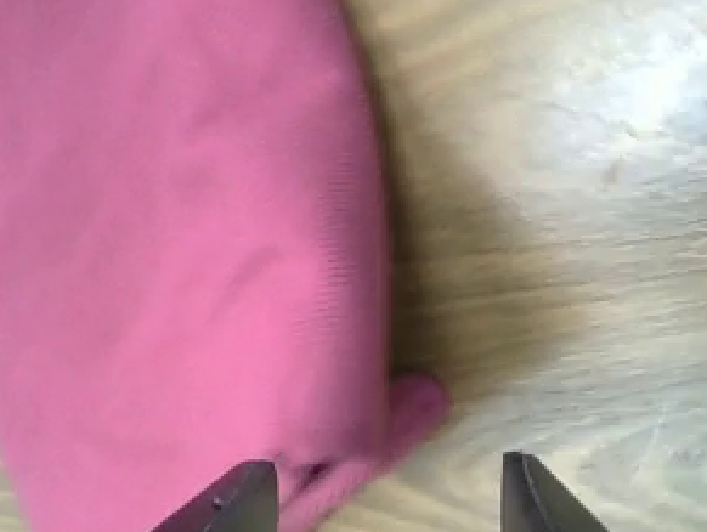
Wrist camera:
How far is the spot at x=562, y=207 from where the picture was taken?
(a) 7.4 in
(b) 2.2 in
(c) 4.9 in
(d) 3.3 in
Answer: (a) 7.4 in
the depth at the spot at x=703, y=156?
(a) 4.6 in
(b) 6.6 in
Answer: (b) 6.6 in
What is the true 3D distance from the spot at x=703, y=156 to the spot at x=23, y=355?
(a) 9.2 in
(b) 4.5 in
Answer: (a) 9.2 in
